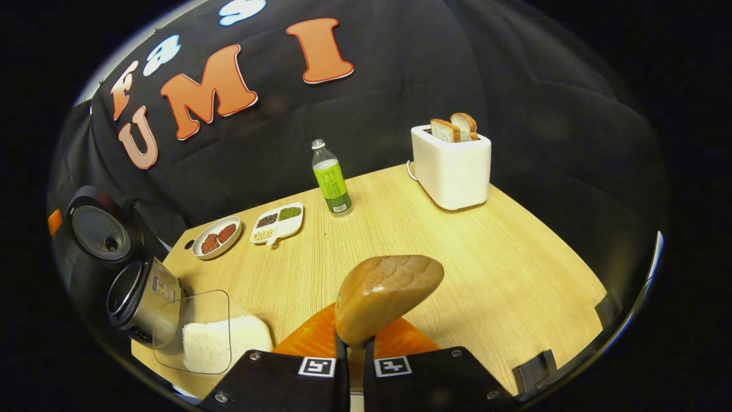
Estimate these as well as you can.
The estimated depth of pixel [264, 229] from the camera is 525 mm.
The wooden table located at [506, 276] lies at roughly 250 mm from the camera.
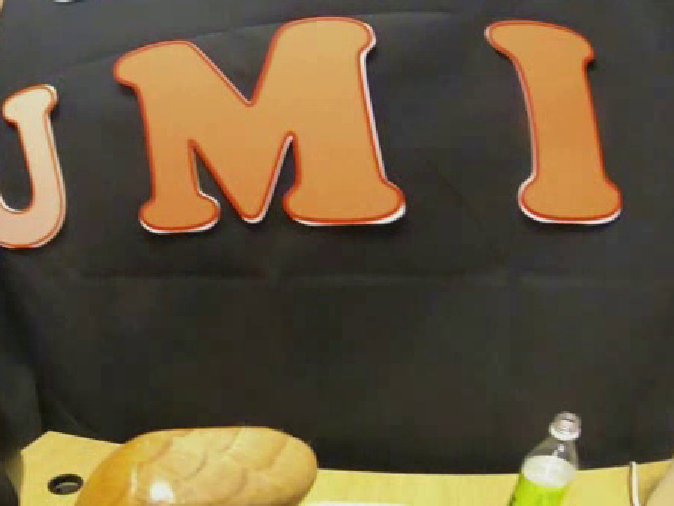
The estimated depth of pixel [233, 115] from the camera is 624 mm.
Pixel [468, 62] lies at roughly 596 mm from the camera.
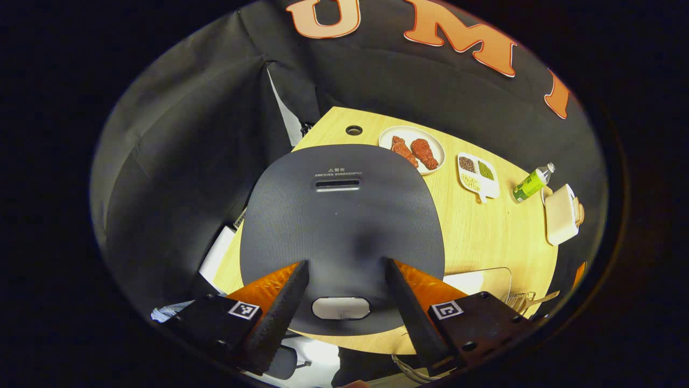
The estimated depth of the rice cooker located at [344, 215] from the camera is 182 mm.
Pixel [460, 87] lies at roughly 365 mm from the camera.
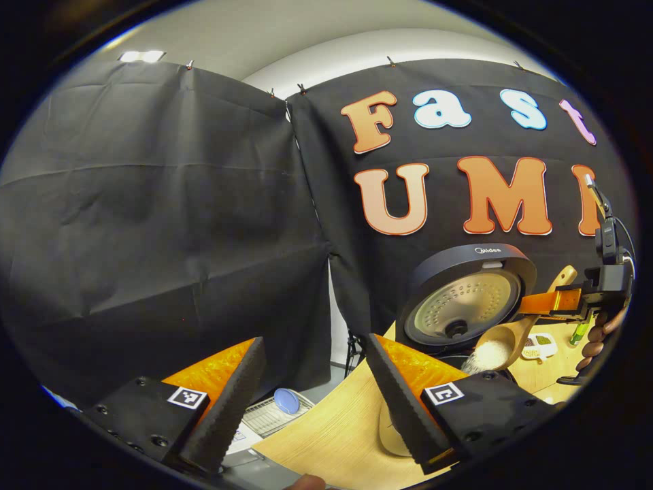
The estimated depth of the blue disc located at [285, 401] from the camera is 1038 mm.
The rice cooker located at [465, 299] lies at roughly 283 mm from the camera.
